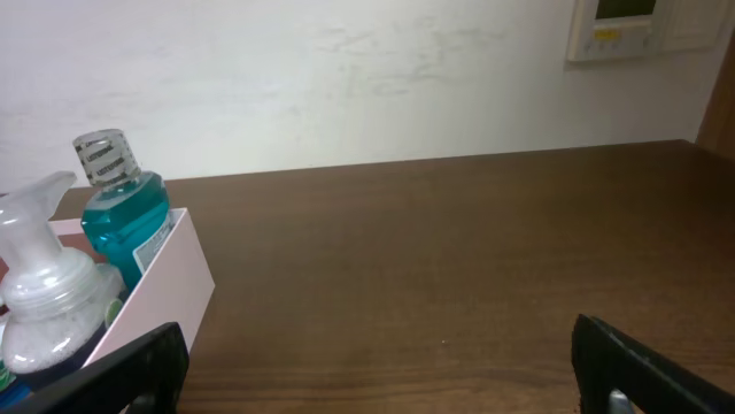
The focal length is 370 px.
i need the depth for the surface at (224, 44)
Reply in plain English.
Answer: In camera coordinates, the surface at (224, 44) has a depth of 53.7 cm.
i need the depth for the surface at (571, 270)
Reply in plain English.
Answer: In camera coordinates, the surface at (571, 270) has a depth of 35.9 cm.
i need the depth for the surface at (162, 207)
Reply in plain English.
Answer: In camera coordinates, the surface at (162, 207) has a depth of 31.2 cm.
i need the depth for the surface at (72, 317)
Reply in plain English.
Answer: In camera coordinates, the surface at (72, 317) has a depth of 24.7 cm.
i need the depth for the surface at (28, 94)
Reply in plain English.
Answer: In camera coordinates, the surface at (28, 94) has a depth of 56.2 cm.
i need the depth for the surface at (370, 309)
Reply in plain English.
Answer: In camera coordinates, the surface at (370, 309) has a depth of 33.4 cm.
